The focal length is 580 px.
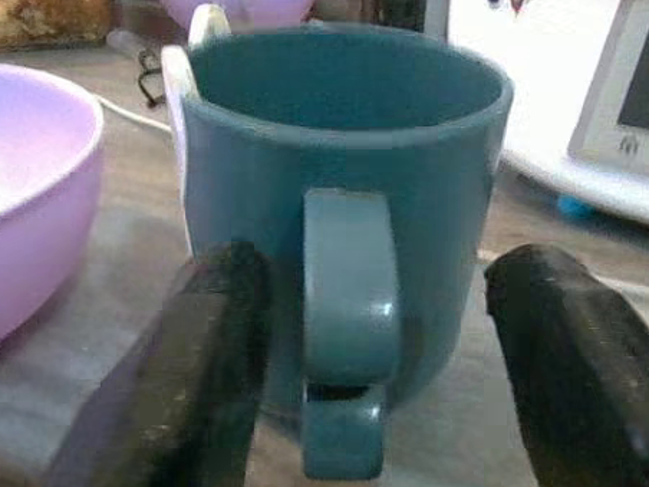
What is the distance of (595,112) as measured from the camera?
0.750ft

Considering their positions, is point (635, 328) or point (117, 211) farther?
point (117, 211)

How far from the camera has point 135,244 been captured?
227 mm

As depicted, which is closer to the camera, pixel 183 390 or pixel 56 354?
pixel 183 390

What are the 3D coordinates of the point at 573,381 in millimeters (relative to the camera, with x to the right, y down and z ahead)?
(29, 16, 68)

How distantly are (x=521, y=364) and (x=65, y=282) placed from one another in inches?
6.67

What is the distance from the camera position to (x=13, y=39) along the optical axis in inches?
17.78

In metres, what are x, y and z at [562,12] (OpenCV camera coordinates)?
(0.099, -0.097, 0.237)

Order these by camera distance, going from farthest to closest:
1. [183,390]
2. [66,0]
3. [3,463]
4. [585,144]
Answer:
[66,0] → [585,144] → [3,463] → [183,390]

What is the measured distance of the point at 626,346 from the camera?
0.215ft

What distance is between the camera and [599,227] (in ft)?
0.784

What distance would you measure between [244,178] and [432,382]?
0.273 feet

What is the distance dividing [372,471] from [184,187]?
0.079m

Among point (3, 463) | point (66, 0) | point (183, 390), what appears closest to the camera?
point (183, 390)

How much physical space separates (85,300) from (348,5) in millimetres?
380

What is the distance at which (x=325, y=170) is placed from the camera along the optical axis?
0.107 m

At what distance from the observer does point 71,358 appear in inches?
6.87

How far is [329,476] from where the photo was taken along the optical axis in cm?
9.3

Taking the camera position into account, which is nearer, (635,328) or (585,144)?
(635,328)

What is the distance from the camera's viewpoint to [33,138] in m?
0.216

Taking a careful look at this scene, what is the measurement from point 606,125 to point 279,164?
0.564 feet

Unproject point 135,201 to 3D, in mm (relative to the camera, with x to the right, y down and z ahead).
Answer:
(-83, -18, 258)

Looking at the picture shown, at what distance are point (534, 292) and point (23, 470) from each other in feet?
0.422
